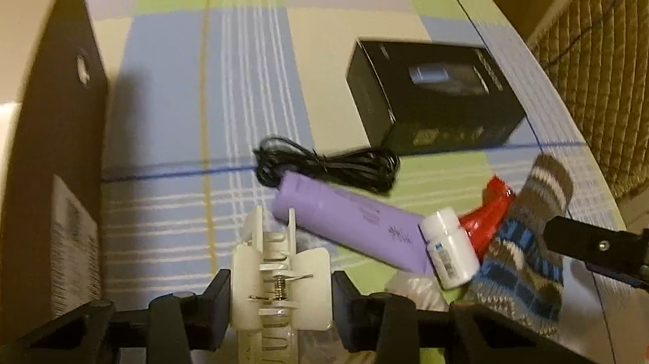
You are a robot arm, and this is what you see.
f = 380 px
Operator: Consider two statements: the purple tube is to the right of the striped sock at <519, 280>, and the purple tube is to the left of the striped sock at <519, 280>. Which statement fails, the first claim or the second claim?
Robot: The first claim.
Operator: Does moving the purple tube a short way to the left in the image take it farther from the striped sock at <519, 280>?
Robot: Yes.
